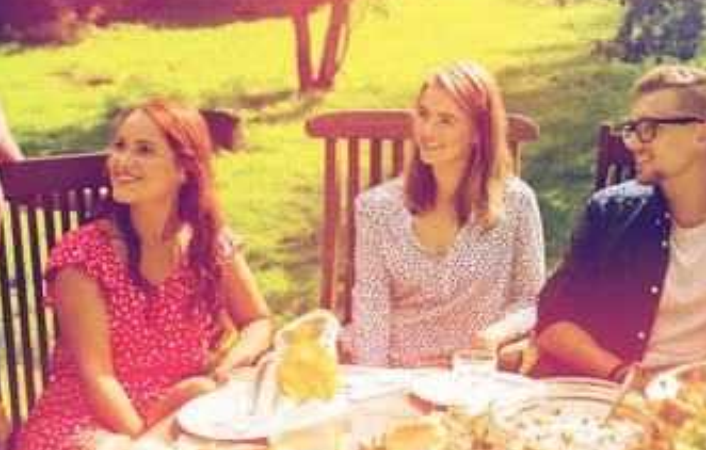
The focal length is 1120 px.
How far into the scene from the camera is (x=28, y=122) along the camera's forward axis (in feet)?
33.3

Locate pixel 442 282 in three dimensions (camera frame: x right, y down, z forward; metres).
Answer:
(0.28, 0.18, 3.54)

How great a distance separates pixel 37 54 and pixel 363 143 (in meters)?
6.32

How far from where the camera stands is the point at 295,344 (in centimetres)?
232

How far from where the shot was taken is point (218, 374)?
3.06 metres

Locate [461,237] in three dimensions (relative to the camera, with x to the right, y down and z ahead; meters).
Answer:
(0.34, 0.04, 3.54)

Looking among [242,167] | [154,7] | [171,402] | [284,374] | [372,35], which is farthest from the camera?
[154,7]

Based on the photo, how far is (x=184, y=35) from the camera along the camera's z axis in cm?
1531

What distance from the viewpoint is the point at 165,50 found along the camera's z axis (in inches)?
552

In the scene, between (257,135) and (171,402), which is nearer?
(171,402)

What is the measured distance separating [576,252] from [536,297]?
0.22 meters

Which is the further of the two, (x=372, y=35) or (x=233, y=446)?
(x=372, y=35)

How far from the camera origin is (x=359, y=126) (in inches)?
155

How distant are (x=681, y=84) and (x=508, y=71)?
30.1 ft

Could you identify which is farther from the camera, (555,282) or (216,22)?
(216,22)

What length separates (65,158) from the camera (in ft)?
11.6

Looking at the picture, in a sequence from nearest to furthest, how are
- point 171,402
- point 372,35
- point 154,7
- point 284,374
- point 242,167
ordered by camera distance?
point 284,374 < point 171,402 < point 242,167 < point 372,35 < point 154,7

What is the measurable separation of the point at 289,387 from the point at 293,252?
4557mm

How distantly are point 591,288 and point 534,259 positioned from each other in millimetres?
230

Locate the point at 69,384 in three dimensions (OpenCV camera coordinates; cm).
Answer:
(-80, 45, 329)

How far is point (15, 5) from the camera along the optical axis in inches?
592

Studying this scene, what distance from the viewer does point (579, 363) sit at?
321cm

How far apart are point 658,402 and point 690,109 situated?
1.27m
